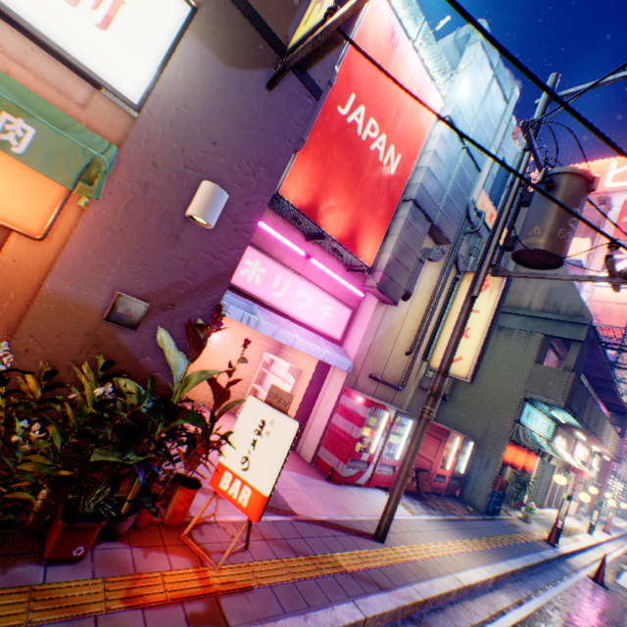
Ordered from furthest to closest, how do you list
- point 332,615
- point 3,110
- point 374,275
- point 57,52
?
point 374,275 → point 332,615 → point 57,52 → point 3,110

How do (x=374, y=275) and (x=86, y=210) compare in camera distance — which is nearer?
(x=86, y=210)

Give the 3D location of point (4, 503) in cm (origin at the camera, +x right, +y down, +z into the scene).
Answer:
(-243, 149, 247)

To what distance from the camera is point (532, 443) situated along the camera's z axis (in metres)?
10.4

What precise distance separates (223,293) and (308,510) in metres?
4.09

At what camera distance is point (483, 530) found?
28.2 feet

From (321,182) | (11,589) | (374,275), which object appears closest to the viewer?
(11,589)

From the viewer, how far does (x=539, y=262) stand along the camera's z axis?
5.65 m

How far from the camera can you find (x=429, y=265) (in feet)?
31.3

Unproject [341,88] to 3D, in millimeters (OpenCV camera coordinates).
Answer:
(566, -4561, 6359)

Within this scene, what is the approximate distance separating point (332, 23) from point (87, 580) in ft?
17.6

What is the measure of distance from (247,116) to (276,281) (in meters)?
3.57

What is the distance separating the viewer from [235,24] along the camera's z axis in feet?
11.6

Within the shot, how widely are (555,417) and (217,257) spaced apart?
50.2 feet

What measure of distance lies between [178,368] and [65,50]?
3.13 metres

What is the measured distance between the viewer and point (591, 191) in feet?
17.7

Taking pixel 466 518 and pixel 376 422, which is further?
pixel 466 518

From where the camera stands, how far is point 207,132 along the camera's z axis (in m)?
3.53

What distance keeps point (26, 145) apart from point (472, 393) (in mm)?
13614

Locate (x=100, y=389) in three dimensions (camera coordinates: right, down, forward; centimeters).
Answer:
(-177, 63, 261)

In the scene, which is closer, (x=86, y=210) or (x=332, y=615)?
(x=86, y=210)

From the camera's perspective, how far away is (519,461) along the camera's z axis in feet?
39.1

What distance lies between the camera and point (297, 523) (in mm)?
4879
